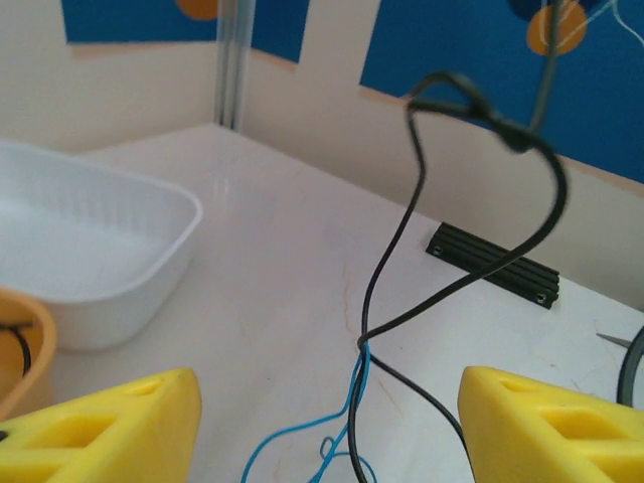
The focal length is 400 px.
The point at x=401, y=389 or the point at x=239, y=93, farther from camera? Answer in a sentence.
Comparing the point at x=239, y=93 and the point at x=401, y=389, the more distant object is the point at x=239, y=93.

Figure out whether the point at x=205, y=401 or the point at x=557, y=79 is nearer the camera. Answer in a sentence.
Of the point at x=557, y=79 and the point at x=205, y=401, the one in front from the camera's view is the point at x=205, y=401.

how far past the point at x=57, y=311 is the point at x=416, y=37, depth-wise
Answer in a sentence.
The front-to-back separation from the point at x=57, y=311 back to the point at x=416, y=37 is 309 mm.

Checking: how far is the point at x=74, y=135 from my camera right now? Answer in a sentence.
The point at x=74, y=135 is at a depth of 508 mm.

